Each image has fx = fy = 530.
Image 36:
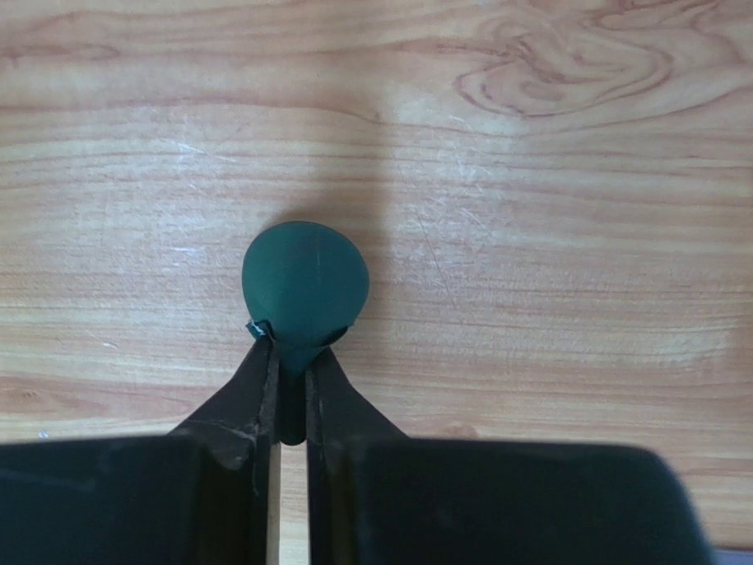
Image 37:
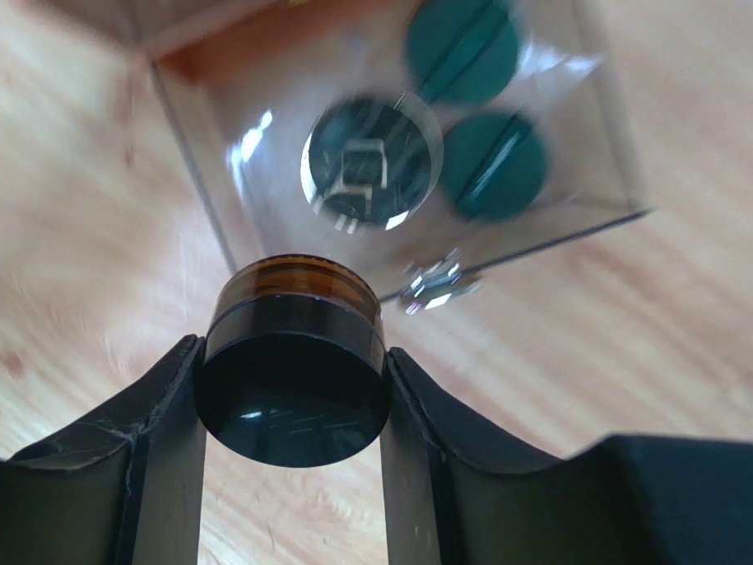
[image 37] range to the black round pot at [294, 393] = 12.0 centimeters.
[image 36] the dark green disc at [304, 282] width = 3.2 centimeters.
